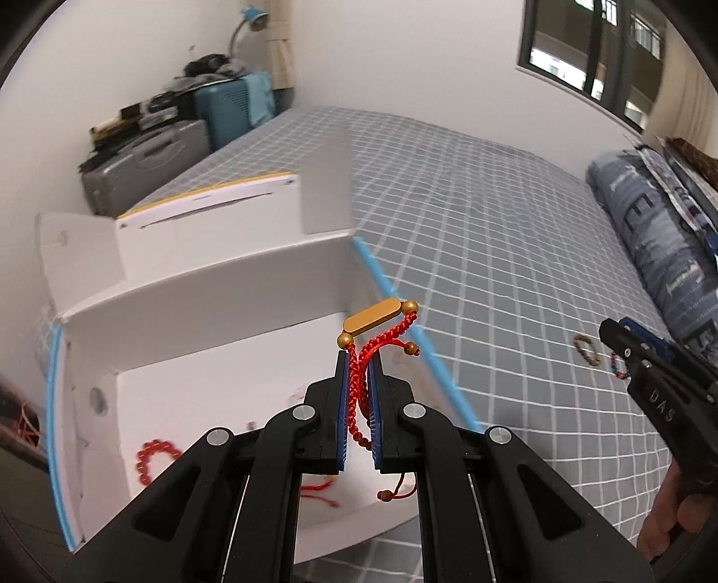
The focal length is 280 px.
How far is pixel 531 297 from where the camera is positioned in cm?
41.0

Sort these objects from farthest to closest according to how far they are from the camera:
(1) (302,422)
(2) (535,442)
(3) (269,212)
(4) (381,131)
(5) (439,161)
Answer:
(4) (381,131) → (5) (439,161) → (3) (269,212) → (2) (535,442) → (1) (302,422)

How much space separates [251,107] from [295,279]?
1011mm

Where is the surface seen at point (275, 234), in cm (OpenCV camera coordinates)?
(-13.7, -10.1, 44.2)

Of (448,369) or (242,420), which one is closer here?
(242,420)

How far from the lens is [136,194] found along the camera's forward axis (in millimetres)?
561

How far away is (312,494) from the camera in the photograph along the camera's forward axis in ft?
0.669

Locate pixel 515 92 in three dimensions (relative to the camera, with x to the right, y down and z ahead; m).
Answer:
(0.634, -0.813, 0.744)

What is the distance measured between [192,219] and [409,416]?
17.68 inches

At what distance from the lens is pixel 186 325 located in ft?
0.810

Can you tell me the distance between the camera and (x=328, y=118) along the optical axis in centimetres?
94.2

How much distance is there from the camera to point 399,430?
0.071 metres

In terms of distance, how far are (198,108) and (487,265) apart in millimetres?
1044

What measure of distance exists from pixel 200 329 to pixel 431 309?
0.954ft

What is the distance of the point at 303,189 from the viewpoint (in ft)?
1.434

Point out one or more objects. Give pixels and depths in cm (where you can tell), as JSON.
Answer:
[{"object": "red braided bracelet", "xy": [379, 332]}, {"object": "open white box", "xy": [216, 296], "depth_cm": 23.9}, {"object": "red bead bracelet", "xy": [153, 455]}]

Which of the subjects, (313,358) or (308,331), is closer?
(313,358)

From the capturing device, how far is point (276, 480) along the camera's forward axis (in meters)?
0.048
